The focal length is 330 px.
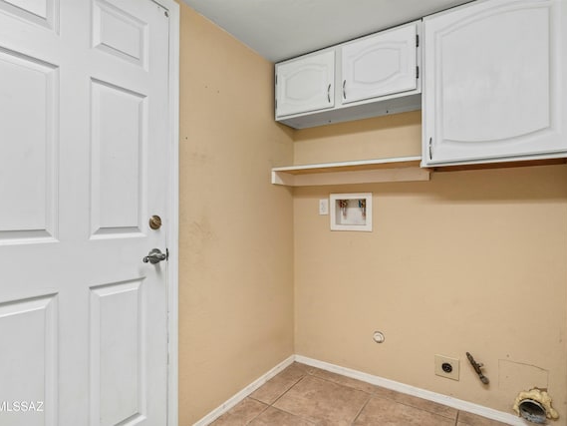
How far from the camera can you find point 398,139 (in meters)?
2.17

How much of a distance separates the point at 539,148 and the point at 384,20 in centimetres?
102

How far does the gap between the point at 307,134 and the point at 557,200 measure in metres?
1.55

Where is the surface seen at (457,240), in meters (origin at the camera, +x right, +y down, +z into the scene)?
(1.03, 0.16, 1.98)

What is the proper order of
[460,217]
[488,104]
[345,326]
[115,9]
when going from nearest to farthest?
[115,9], [488,104], [460,217], [345,326]

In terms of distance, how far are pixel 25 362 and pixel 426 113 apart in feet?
6.61

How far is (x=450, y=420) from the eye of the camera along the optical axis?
1848mm

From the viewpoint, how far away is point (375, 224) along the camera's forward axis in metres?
2.24

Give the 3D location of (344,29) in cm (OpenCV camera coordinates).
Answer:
(35, -105, 190)

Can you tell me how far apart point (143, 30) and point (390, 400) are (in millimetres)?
2398

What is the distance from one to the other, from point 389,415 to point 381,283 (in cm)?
75

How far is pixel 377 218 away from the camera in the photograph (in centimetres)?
224

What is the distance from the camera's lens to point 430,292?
206cm

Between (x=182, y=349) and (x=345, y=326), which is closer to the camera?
(x=182, y=349)

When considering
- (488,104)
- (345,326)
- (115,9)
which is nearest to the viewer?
(115,9)

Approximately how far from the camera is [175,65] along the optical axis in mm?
1589

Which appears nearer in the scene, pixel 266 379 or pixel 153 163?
pixel 153 163

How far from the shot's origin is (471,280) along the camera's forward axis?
6.38ft

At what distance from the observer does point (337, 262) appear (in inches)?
93.9

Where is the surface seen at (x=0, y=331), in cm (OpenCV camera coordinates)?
(-91, 38, 103)

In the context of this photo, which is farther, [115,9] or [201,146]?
[201,146]

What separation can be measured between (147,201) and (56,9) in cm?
76

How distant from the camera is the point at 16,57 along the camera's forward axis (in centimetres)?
105
